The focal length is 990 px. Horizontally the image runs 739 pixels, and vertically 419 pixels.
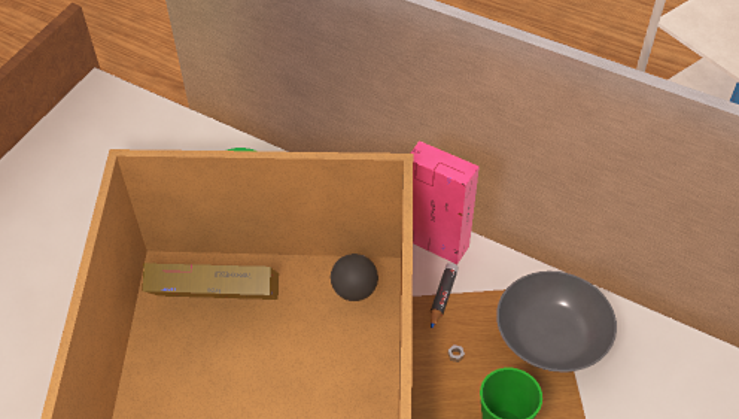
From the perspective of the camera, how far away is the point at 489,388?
123.9 centimetres

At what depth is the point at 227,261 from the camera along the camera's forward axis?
1.435 metres

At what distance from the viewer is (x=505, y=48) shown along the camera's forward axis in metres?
1.493

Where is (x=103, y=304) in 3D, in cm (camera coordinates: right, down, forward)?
(-33.8, 12.2, 123.2)

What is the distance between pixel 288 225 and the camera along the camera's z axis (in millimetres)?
1386

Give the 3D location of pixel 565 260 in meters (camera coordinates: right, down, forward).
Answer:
(0.347, 0.090, 1.789)

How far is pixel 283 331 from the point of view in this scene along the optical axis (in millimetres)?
1363

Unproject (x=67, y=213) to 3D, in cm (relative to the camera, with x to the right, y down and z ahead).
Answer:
(-46.7, 0.7, 149.5)

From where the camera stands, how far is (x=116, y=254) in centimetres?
128.8

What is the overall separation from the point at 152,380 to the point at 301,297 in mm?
238

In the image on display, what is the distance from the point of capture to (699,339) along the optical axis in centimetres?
135.8

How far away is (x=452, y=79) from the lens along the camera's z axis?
1601mm

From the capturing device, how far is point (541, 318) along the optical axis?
4.505 ft
